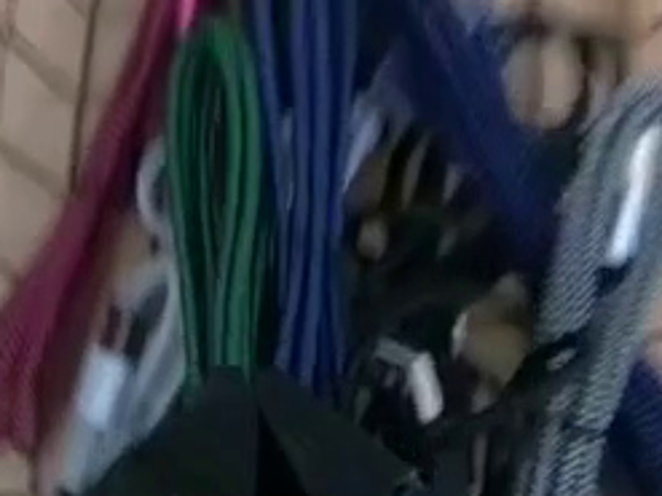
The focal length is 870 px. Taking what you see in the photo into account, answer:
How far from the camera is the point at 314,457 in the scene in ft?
0.267

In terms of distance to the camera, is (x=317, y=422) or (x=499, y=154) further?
(x=499, y=154)

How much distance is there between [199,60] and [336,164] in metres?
0.038

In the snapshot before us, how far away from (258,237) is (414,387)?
4.8 cm

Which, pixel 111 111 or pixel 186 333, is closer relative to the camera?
pixel 186 333

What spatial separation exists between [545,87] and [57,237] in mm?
140

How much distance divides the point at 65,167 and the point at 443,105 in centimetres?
10.3

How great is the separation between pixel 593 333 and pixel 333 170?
6.6 cm

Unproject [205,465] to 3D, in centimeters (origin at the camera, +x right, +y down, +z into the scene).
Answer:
(-1.1, 1.9, 7.7)

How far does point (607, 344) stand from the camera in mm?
201

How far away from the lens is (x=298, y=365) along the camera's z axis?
0.182 metres

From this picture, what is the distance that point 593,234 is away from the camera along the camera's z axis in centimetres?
20.0

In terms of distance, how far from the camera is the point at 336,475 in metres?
0.077

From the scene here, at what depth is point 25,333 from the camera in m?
0.213

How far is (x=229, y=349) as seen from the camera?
0.599ft

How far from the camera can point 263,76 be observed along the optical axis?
0.632ft

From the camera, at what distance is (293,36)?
196 millimetres

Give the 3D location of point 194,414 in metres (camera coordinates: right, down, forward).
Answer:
(-0.014, 0.017, 0.089)

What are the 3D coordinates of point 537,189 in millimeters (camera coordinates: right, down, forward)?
(47, -14, 218)

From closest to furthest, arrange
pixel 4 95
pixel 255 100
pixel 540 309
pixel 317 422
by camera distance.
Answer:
pixel 317 422 → pixel 255 100 → pixel 540 309 → pixel 4 95

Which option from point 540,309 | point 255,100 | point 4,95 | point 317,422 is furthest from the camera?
point 4,95

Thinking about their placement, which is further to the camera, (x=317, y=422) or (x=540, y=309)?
(x=540, y=309)

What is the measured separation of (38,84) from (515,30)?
0.134 metres
